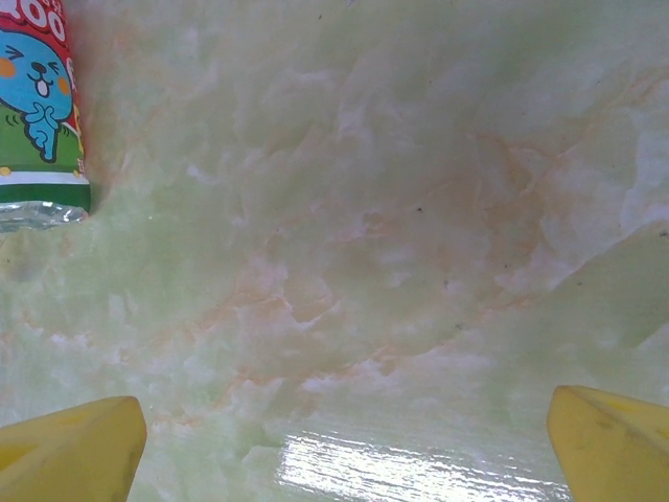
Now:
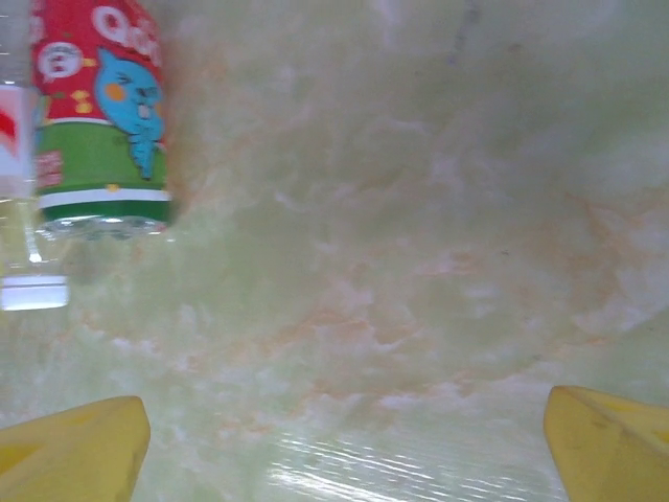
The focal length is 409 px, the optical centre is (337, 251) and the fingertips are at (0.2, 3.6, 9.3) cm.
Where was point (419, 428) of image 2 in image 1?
[343, 412]
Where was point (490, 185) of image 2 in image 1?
[399, 134]
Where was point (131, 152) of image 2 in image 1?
[30, 132]
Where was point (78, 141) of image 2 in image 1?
out of view
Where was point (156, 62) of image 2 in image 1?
[58, 35]
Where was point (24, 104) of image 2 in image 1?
out of view
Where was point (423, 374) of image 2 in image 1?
[343, 353]
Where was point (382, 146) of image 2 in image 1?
[287, 103]
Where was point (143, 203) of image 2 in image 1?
[48, 187]
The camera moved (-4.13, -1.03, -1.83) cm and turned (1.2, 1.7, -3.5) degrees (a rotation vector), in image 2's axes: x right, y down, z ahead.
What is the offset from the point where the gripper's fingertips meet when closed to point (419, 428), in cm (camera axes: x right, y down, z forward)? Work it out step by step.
Match in image 1: (343, 412)
Lens distortion: small
Without the rotation = (343, 412) rotated by (-1.2, -1.7, 3.5) degrees = (321, 422)
Disparity in x = 321 - 419 = -98 px
Pixels from centre = 321 - 337 = -16 px
Depth = (focal length * move right - pixels from centre * move ahead) / disparity = (409 * (-4.13) - (-16) * (-1.83)) / (-98) = (-1689.17 - 29.28) / (-98) = -1718.45 / (-98) = 17.5 cm
Right of the camera = (x - centre x) * depth / focal length = (419 - 337) * 17.5 / 409 = 3.5 cm
Down from the camera = (y - centre y) * depth / focal length = (428 - 251) * 17.5 / 409 = 7.6 cm
From the fingertips = (right, down, depth) - fingertips = (3.5, 7.6, 17.5) - (0.2, 3.6, 9.3) = (3.3, 4.0, 8.2) cm
If I closed now, would that point be between the fingertips? no
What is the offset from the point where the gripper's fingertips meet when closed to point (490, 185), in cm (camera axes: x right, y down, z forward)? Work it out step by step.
Match in image 1: (399, 134)
Lens distortion: small
Without the rotation = (399, 134) rotated by (-1.2, -1.7, 3.5) degrees = (393, 147)
Disparity in x = 393 - 490 = -97 px
Pixels from centre = 393 - 337 = 56 px
Depth = (focal length * move right - pixels from centre * move ahead) / disparity = (409 * (-4.13) - 56 * (-1.83)) / (-97) = (-1689.17 - (-102.48)) / (-97) = -1586.69 / (-97) = 16.4 cm
Right of the camera = (x - centre x) * depth / focal length = (490 - 337) * 16.4 / 409 = 6.1 cm
Down from the camera = (y - centre y) * depth / focal length = (185 - 251) * 16.4 / 409 = -2.6 cm
From the fingertips = (right, down, depth) - fingertips = (6.1, -2.6, 16.4) - (0.2, 3.6, 9.3) = (5.9, -6.2, 7.1) cm
If I closed now, would that point be between the fingertips? no
